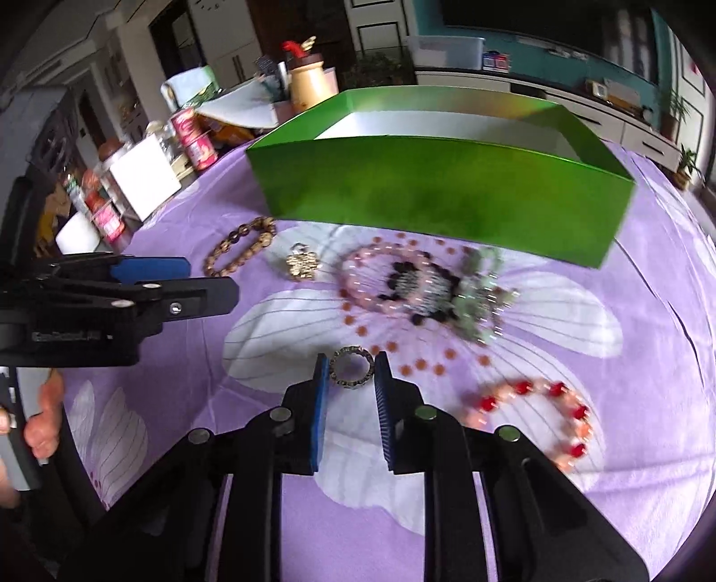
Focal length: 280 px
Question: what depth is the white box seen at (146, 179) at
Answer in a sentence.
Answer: The white box seen at (146, 179) appears at a camera distance of 332 millimeters.

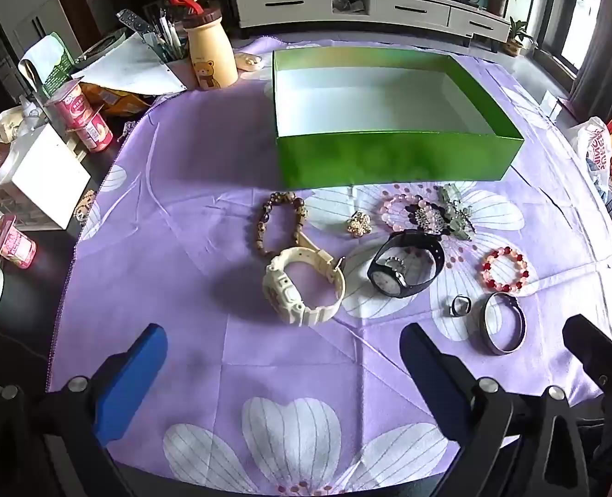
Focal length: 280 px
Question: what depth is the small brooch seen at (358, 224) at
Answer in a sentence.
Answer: The small brooch seen at (358, 224) appears at a camera distance of 253 millimeters.

